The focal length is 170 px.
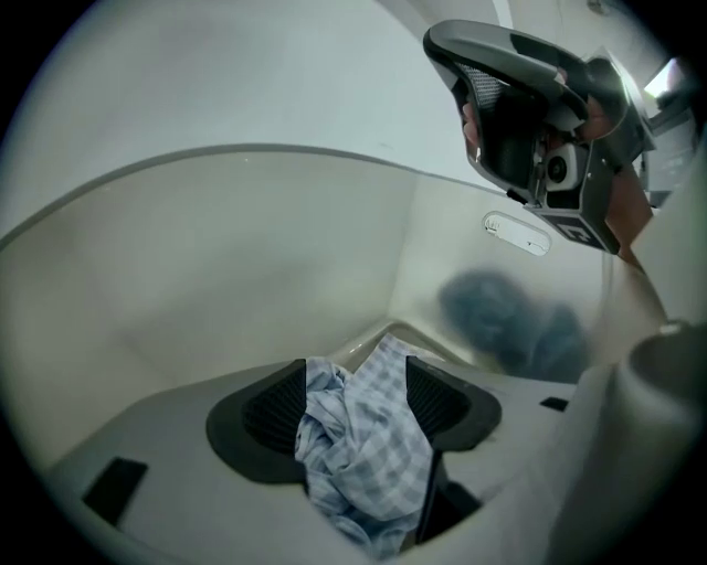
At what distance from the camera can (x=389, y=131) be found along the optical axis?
9.94 inches

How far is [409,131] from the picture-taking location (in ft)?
0.922

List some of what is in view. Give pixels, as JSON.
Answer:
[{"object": "bunched blue-checked cloth", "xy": [366, 458]}, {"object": "grey basket", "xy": [221, 254]}]
